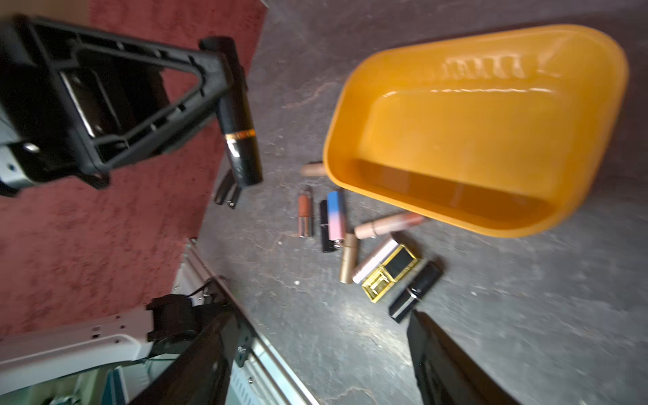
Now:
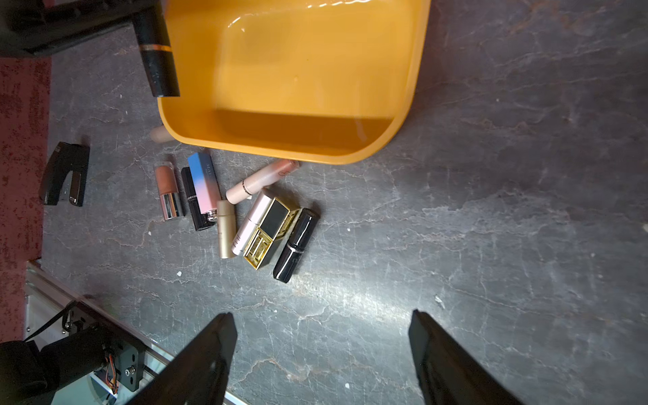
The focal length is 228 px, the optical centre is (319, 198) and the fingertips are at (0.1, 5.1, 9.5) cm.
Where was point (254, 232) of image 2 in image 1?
[376, 268]
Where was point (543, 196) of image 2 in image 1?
out of view
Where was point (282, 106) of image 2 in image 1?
[420, 167]
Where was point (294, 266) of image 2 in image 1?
[409, 310]
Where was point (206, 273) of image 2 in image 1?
[320, 289]
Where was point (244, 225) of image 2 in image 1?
[367, 260]
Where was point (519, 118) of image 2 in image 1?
out of view
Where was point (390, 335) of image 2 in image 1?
out of view
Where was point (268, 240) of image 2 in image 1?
[389, 280]
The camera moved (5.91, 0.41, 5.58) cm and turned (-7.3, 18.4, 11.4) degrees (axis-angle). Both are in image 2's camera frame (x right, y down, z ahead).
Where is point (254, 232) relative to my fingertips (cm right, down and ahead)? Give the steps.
Match in image 1: (376, 268)
Lens distortion: small
Corrected for the turn = (376, 268) rotated by (7.3, -18.4, -11.4) degrees = (311, 231)
Shift in x = 311 - 254 = 57 px
Pixels from centre = 311 - 319 = -8 px
Depth = (focal length * move right - pixels from centre * move ahead) / shift = (228 * 5.91 - (-8) * 5.58) / 57 = (1347.48 - (-44.64)) / 57 = 1392.12 / 57 = 24.4 cm
Right of the camera ~ -7.0 cm
Down from the camera ~ 3.4 cm
Offset = (right, down, depth) - fingertips = (-7.0, 3.4, 24.4) - (0.1, 5.1, 9.5) = (-7.1, -1.7, 14.9) cm
Between the fingers? no
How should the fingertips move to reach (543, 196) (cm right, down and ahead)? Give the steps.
Match in image 1: out of view, so can't triangulate
Estimated depth ~ 17.2 cm
Right of the camera = (x - centre x) * depth / focal length = (543 - 319) * 17.2 / 228 = 16.9 cm
Down from the camera = (y - centre y) * depth / focal length = (196 - 198) * 17.2 / 228 = -0.2 cm
Offset = (right, down, depth) - fingertips = (16.9, -0.2, 17.2) - (0.1, 5.1, 9.5) = (16.8, -5.3, 7.7) cm
Between the fingers? no
